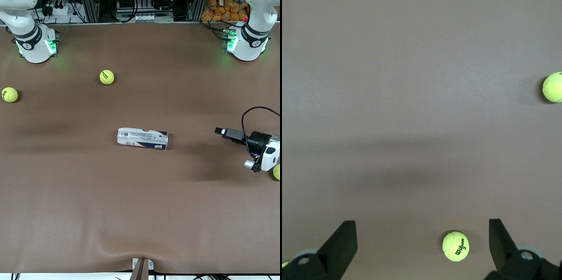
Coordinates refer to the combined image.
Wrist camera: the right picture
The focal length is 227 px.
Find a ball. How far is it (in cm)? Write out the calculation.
Location: (455, 245)
Edges: (442, 246), (469, 246)
Apparent size = 469 - 442 = 27 px
Actual size ≈ 6.8 cm
Distance = focal length * actual size / apparent size = 227 * 6.8 / 27 = 57.2 cm
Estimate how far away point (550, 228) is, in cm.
58.6
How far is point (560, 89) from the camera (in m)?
0.48
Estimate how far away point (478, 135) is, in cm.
55.9
